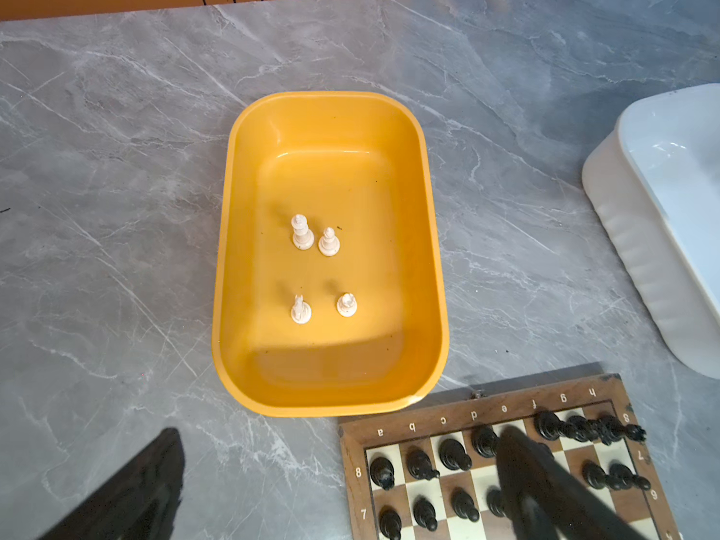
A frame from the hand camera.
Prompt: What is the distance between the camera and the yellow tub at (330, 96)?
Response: 11.0 inches

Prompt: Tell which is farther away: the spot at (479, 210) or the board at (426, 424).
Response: The spot at (479, 210)

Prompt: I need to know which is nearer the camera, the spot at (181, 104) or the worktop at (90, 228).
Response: The worktop at (90, 228)

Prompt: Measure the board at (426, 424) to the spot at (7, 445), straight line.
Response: 13.0 inches

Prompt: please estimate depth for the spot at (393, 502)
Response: 9.7 inches

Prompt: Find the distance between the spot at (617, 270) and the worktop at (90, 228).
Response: 20.1 inches

